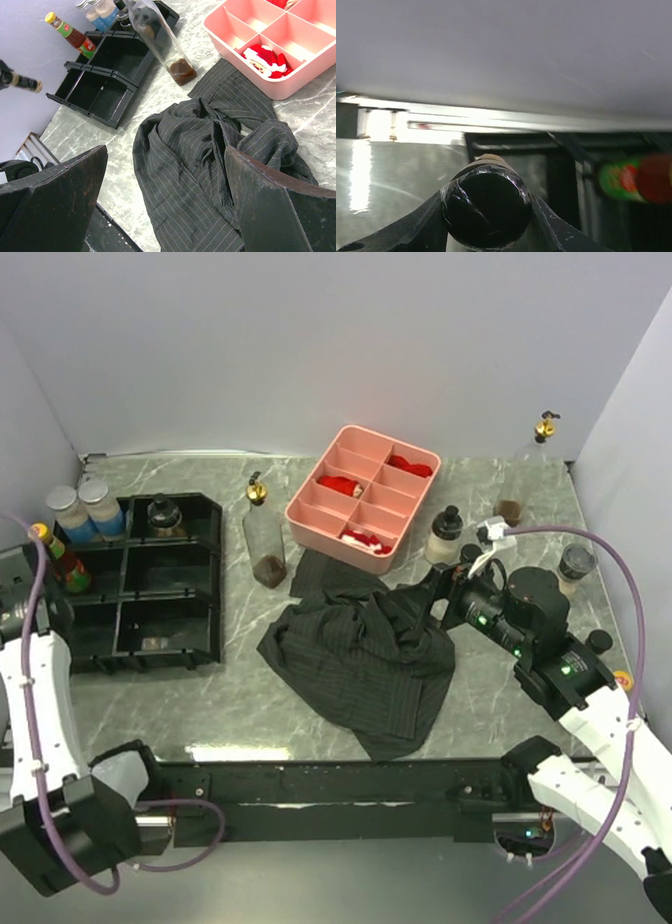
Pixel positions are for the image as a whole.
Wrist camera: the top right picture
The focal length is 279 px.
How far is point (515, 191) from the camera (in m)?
0.128
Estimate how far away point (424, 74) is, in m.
0.267
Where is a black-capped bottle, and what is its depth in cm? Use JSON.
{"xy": [486, 215], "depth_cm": 12.7}
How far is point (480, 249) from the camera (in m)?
0.131
